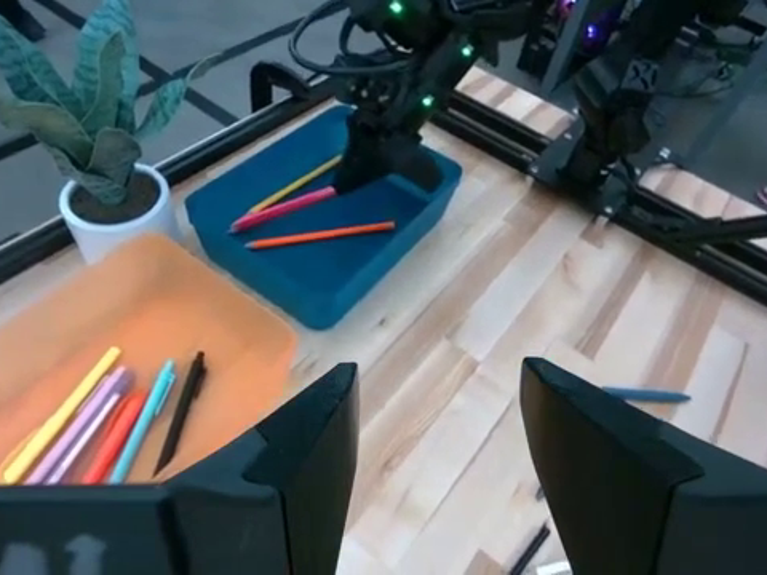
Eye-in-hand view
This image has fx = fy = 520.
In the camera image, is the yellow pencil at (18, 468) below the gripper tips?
Yes.
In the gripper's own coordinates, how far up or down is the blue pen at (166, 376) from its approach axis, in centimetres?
For the arm to point straight at the blue pen at (166, 376), its up/down shift in the gripper's frame is 16.5 cm down.
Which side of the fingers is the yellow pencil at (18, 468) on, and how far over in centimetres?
Relative to the jaws, the side-to-side position of the yellow pencil at (18, 468) is 29.1 cm left.
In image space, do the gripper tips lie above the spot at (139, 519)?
Yes.
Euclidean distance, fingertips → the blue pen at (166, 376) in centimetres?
The Euclidean distance from the gripper fingertips to the blue pen at (166, 376) is 39.8 cm.
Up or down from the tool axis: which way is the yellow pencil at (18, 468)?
In the gripper frame, pointing straight at the yellow pencil at (18, 468) requires the gripper to move down.
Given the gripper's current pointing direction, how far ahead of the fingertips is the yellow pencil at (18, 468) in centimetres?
Along where the gripper points, the separation between its tips and the yellow pencil at (18, 468) is 21.9 cm.
